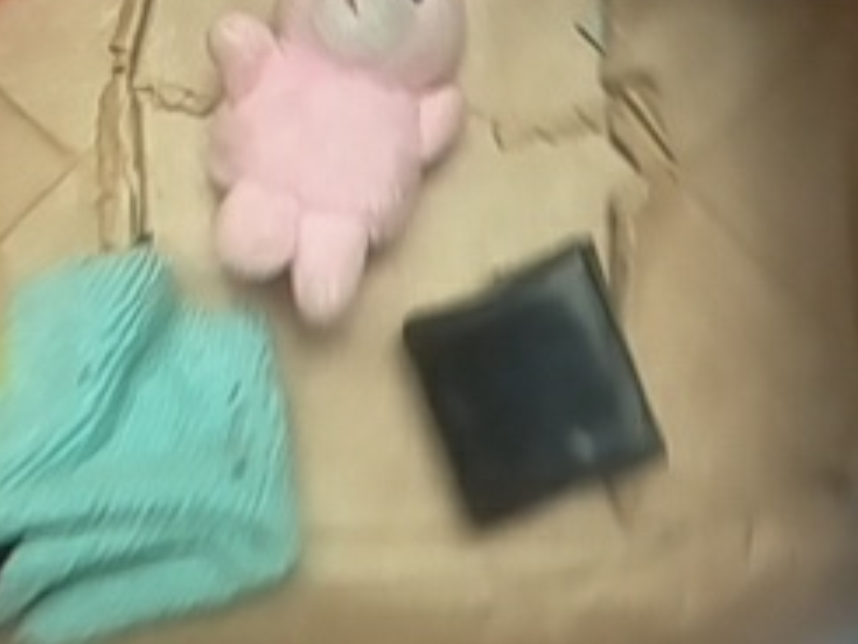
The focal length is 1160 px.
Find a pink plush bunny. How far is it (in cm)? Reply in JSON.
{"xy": [344, 99], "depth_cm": 22.1}
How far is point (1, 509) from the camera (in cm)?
21.3
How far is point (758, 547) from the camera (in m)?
0.244
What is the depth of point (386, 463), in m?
0.247
